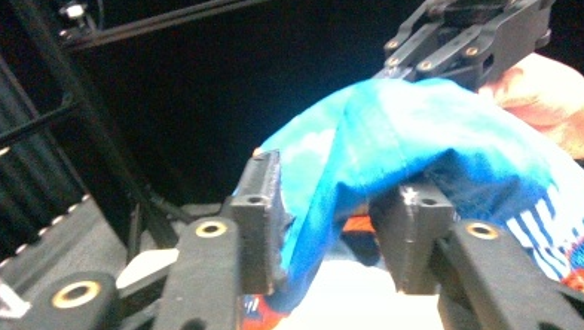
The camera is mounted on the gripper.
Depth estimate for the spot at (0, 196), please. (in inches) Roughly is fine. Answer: 70 in.
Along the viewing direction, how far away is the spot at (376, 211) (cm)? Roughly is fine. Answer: 10 cm.
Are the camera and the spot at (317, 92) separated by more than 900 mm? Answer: Yes.
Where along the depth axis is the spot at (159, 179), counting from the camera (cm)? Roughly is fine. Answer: 155 cm.
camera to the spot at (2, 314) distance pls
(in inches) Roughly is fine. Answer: 56 in.
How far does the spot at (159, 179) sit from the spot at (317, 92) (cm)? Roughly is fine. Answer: 87 cm.
